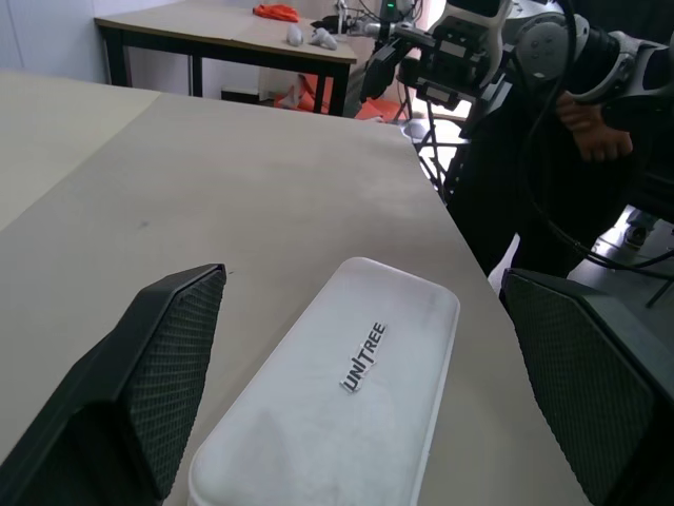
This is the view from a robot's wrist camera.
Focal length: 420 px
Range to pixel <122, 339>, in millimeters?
That's 65 millimeters.

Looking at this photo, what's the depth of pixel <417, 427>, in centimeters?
It's 20.3 centimeters away.

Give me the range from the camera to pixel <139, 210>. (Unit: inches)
Looks like 14.3 inches.

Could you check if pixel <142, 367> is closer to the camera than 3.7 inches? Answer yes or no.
yes

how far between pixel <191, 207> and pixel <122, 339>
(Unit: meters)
About 0.336 meters.

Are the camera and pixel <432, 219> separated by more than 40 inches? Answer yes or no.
no

